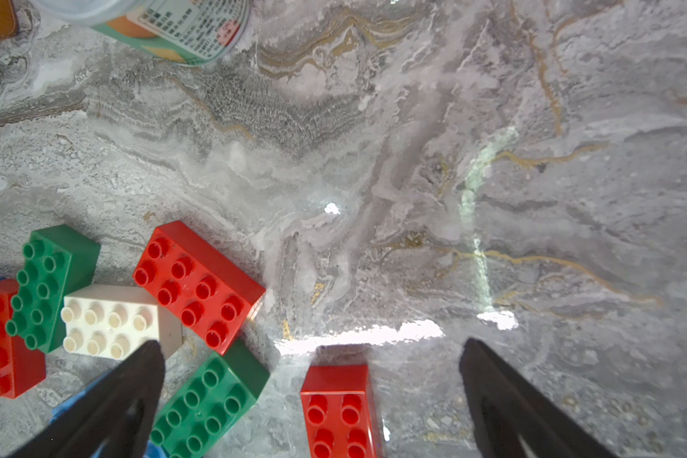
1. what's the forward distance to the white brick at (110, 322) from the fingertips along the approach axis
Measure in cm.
5.4 centimetres forward.
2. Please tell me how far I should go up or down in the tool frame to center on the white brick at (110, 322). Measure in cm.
Shift 5.0 centimetres down.
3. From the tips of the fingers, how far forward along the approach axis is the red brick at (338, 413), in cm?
That'd be 2.1 centimetres.
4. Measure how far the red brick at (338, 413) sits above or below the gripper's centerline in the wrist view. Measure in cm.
I'd say 6.6 centimetres down.
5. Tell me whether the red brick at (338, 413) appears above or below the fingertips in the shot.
In the shot, the red brick at (338, 413) is below the fingertips.
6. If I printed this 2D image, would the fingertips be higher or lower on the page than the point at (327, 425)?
The fingertips are higher in the 2D image.
